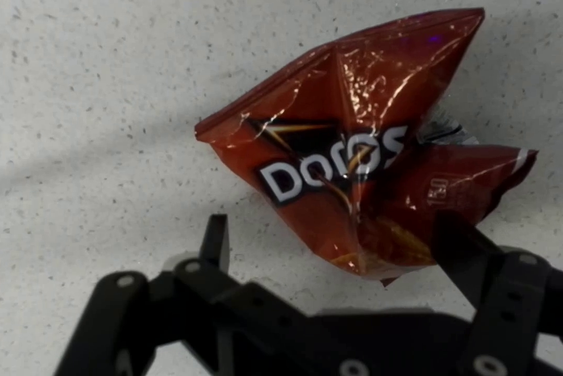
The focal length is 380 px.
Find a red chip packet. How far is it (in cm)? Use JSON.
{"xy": [314, 139], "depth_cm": 15.2}
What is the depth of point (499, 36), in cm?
18.9
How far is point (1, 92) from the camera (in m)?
0.183
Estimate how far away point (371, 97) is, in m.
0.140
